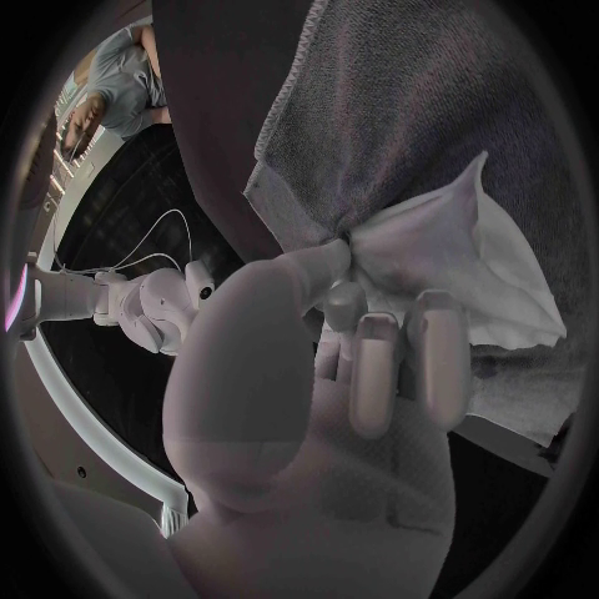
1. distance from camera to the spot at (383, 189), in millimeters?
71 mm or so.
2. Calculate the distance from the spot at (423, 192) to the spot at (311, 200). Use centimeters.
My estimate is 7.0 cm.
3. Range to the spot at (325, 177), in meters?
Close to 0.093 m.
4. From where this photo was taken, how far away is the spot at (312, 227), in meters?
It's 0.138 m away.
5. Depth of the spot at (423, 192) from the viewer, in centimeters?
6.2 cm from the camera.
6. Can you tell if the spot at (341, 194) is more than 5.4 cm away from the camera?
yep
